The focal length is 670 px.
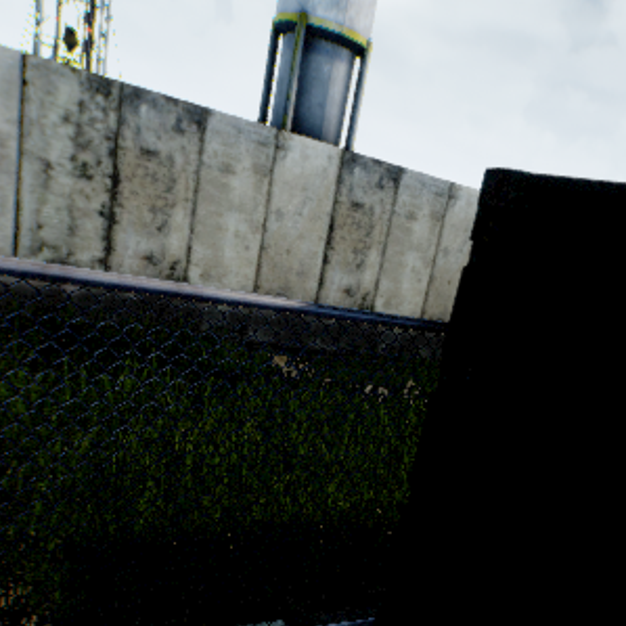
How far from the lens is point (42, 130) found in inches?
423

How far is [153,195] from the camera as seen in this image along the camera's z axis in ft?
37.8

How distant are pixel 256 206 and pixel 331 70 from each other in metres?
20.8

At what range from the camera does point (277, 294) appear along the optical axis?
41.7 ft

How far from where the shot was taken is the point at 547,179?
3190mm

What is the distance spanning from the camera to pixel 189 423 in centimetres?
758

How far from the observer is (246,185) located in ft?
39.6

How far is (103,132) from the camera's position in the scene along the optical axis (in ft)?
36.3

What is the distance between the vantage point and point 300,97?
3134 centimetres

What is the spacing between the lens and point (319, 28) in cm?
3049

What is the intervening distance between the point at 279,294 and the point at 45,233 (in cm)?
382

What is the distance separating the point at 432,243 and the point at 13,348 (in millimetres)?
7988

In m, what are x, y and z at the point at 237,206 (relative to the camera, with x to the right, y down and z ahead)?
(-1.16, -1.66, 12.09)

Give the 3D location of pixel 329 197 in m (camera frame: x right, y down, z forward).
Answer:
(0.40, -1.95, 12.74)

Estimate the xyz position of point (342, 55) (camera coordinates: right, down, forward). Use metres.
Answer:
(1.56, -10.57, 31.35)
